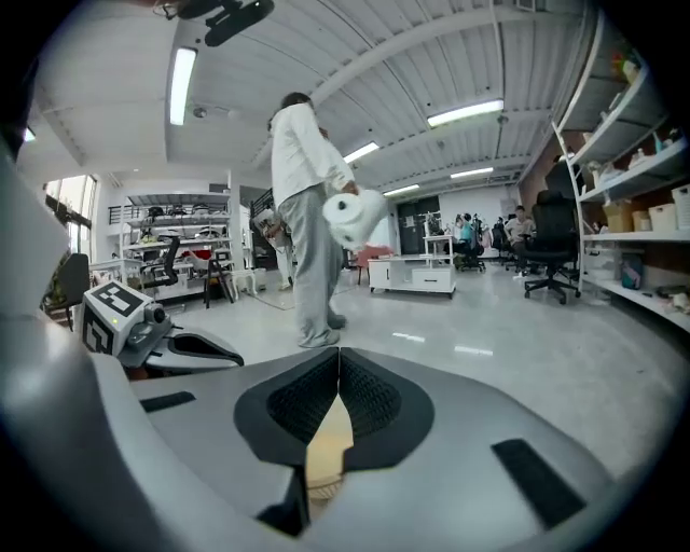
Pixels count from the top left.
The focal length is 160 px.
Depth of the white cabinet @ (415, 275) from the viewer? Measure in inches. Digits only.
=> 66
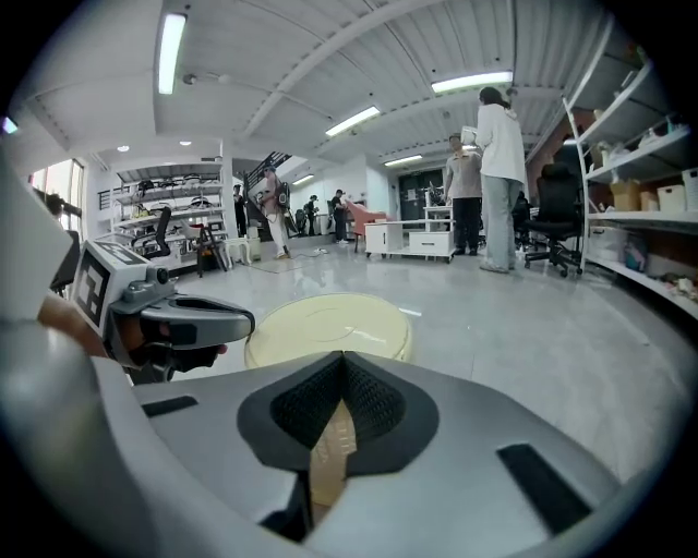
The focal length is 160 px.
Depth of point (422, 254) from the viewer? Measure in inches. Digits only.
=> 63
